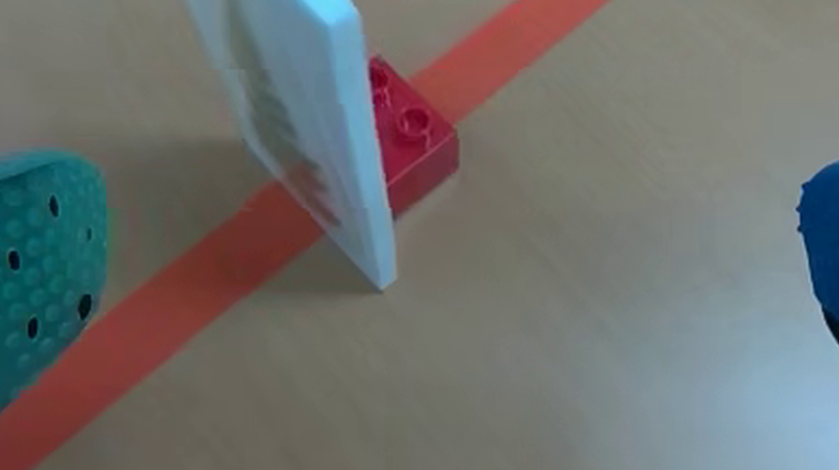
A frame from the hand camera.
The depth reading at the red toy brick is 21.7cm.
